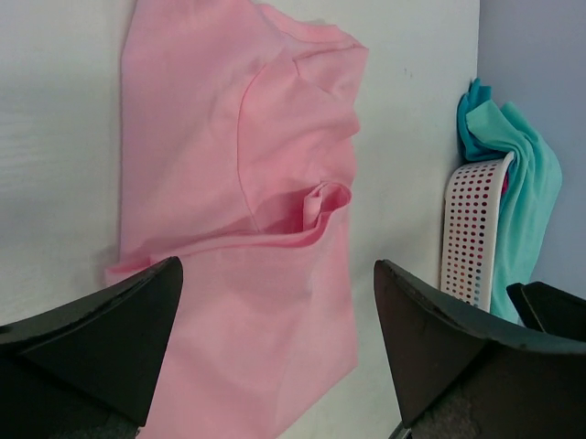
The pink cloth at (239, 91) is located 16.6 cm from the end effector's fingertips.
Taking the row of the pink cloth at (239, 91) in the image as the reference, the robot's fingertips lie below it.
